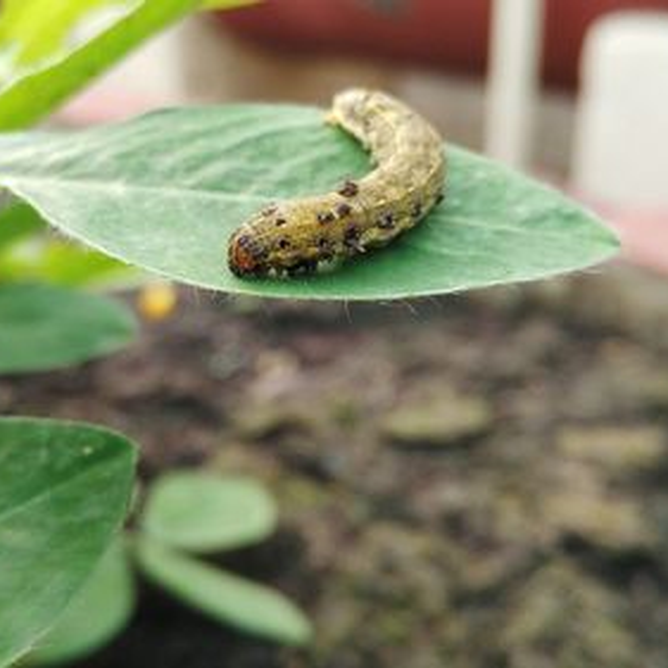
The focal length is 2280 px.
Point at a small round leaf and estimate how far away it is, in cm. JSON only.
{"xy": [208, 512], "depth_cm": 32.6}
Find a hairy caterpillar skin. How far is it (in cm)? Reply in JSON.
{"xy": [353, 198], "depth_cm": 22.6}
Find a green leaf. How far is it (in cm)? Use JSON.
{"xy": [269, 162], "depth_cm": 21.5}
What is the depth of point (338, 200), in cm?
22.4
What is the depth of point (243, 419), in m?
0.38
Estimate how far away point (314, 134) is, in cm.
22.1
